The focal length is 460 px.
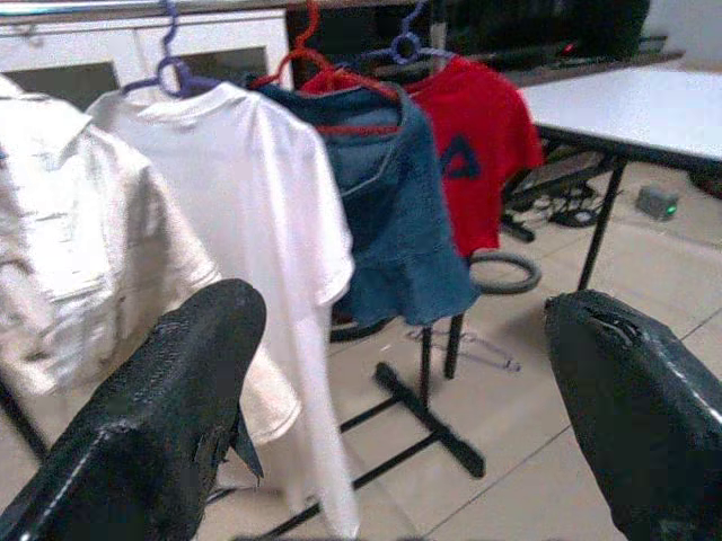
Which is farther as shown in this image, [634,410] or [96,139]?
[96,139]

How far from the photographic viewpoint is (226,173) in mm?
520

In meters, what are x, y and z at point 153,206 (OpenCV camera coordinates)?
(-0.197, -0.056, 0.427)

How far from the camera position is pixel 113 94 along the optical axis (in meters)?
0.500

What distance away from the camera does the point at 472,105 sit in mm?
680

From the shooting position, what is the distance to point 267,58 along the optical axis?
1.127m

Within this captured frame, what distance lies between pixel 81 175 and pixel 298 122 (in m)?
0.206

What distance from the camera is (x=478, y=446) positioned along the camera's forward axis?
1019 millimetres

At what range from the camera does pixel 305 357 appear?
599 millimetres

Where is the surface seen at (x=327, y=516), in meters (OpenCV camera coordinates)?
(-0.067, 0.424, 0.782)

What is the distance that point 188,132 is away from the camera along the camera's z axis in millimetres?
503

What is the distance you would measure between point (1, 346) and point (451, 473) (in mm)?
837

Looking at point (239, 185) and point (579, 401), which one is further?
point (239, 185)

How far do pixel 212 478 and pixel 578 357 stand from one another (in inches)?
2.66

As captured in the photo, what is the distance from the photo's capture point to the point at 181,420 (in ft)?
0.211

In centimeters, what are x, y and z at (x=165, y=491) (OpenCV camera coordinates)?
(-2.8, 3.1, 6.3)

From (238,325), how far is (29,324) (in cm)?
40.0

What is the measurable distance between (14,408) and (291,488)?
475mm

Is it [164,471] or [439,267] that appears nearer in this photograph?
[164,471]

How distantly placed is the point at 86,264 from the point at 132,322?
0.094 m

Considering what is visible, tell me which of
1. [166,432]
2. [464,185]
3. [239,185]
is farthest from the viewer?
[464,185]

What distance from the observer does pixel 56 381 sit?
0.418 meters

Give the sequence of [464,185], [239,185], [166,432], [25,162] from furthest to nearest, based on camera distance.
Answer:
[464,185] > [239,185] > [25,162] > [166,432]
